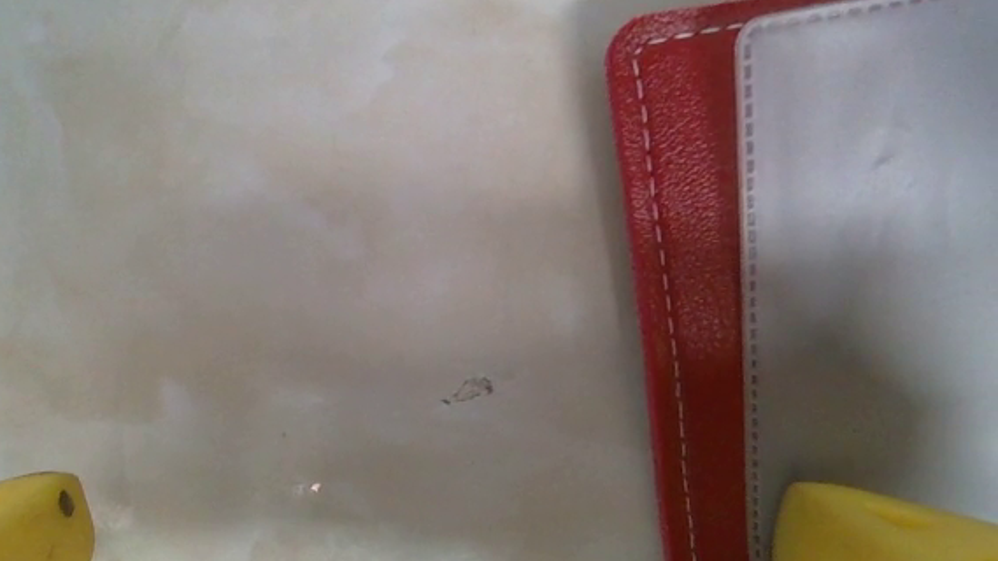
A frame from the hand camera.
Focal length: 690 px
Operator: Is the arm lined up on the wallet, give or take 3 cm?
Robot: No
Operator: Along the tool's pointing axis, how far past the tip is the wallet?
Robot: 1.6 cm
